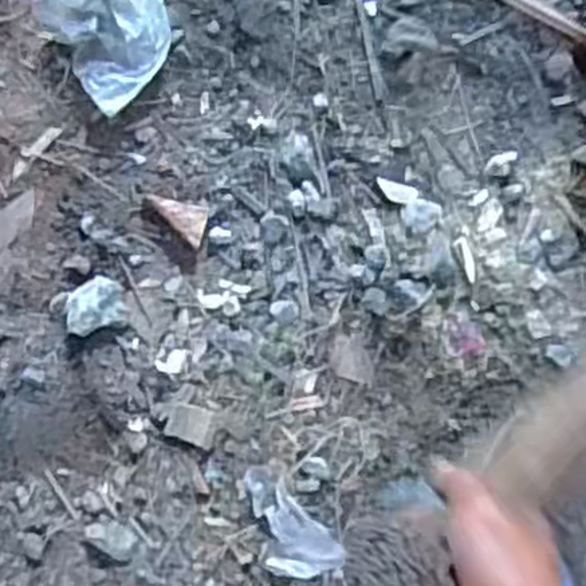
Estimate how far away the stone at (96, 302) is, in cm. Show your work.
Edge pixels: (63, 309), (128, 309)
True size ≈ 6.2 cm
Size in pixels = 128 − 63 = 65 px
Focal length ≈ 870 px
Distance = focal length × true size ÷ size in pixels = 870 × 6.2 ÷ 65 = 83.0 cm
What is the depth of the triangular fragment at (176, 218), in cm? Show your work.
Edge pixels: (144, 199), (209, 215)
True size ≈ 6.6 cm
Size in pixels = √((209 − 144)² + (215 − 199)²) = 67 px
Distance = focal length × true size ÷ size in pixels = 870 × 6.6 ÷ 67 = 85.7 cm
